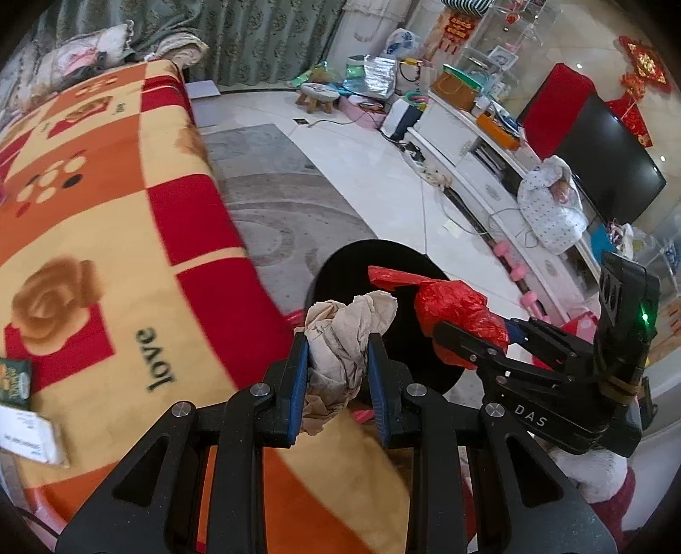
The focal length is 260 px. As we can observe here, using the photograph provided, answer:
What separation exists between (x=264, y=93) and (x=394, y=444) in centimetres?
209.9

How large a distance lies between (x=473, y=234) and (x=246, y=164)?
3.948 feet

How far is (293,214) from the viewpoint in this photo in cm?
94.0

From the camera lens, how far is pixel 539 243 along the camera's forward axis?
42.58 inches

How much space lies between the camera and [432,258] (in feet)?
3.535

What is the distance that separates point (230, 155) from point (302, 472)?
120.0cm

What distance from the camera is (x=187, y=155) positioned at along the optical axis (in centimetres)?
28.1

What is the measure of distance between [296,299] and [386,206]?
65.3cm

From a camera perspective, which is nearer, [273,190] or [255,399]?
[255,399]

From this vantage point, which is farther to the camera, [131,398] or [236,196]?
[236,196]

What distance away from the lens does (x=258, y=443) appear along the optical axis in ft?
0.198

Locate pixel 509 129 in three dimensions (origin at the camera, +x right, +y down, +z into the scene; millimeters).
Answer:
(924, -798, 1015)

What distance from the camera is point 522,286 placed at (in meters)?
1.203

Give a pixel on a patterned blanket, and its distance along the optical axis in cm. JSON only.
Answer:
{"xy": [128, 264], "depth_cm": 18.6}

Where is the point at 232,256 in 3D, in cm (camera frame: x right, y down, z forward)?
(-9.8, -2.1, 23.1)

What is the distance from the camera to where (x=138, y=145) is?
264 mm

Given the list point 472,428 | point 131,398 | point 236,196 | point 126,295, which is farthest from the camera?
point 236,196

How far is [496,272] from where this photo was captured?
1.203 m
